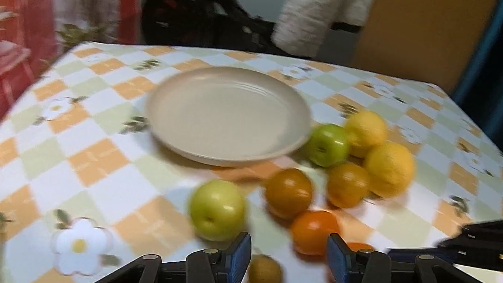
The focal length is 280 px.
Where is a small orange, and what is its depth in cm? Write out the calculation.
Location: (311, 229)
Edge pixels: (291, 233), (339, 233)
Size in pixels = 339 − 291 = 48 px
Actual size ≈ 3.7 cm
Distance from the camera = focal length × actual size / size in pixels = 280 × 3.7 / 48 = 21.6 cm
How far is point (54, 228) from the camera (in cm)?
17.3
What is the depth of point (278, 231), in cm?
23.5
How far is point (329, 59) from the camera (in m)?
1.20
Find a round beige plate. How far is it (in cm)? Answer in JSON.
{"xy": [216, 116], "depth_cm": 31.9}
